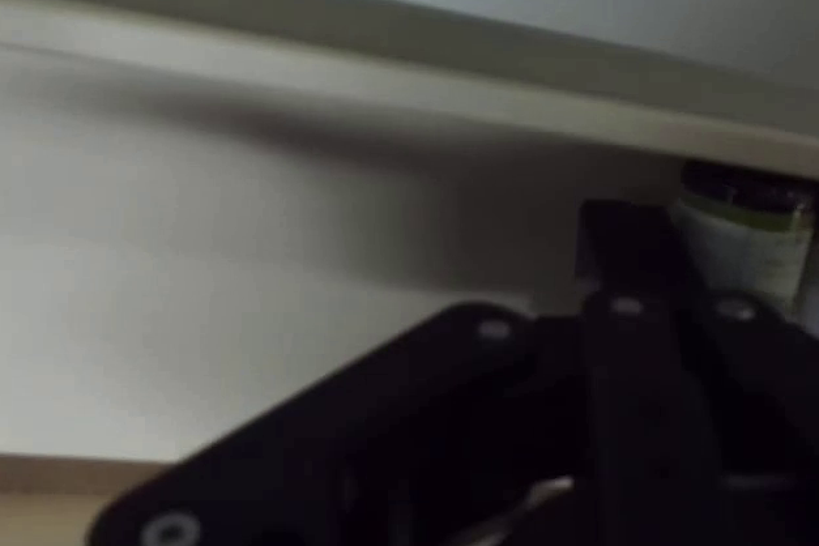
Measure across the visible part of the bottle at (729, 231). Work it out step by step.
Actual size ~ 2.3 cm
Edges: (673, 217), (806, 251)
Size in pixels = sqrt((806 - 673)**2 + (251 - 217)**2) = 137 px
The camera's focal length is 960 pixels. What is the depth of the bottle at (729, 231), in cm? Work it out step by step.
Depth = focal length * actual size / size in pixels = 960 * 2.3 / 137 = 16.1 cm
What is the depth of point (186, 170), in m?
0.157
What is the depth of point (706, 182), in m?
0.160
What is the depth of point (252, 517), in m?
0.088
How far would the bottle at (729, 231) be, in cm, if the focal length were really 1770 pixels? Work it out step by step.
Depth = focal length * actual size / size in pixels = 1770 * 2.3 / 137 = 29.7 cm
